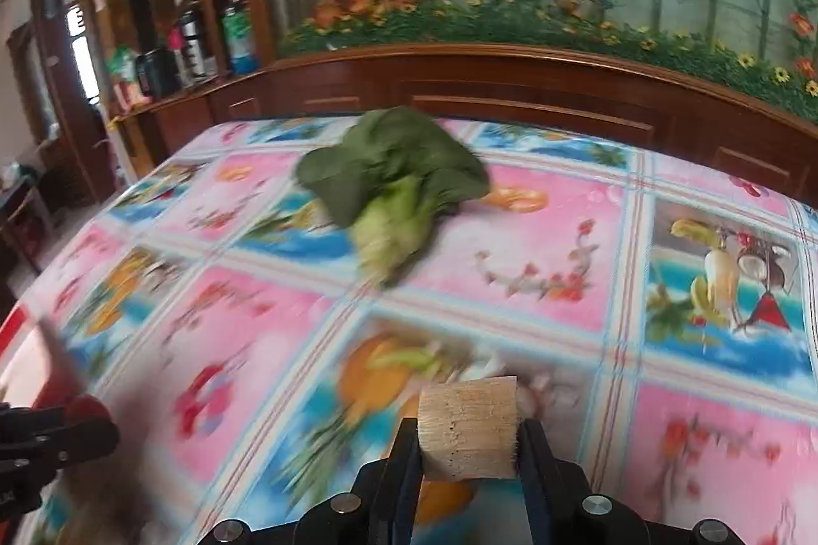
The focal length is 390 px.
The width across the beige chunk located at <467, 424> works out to 2.7 centimeters.
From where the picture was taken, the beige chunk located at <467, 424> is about 10.3 centimeters away.
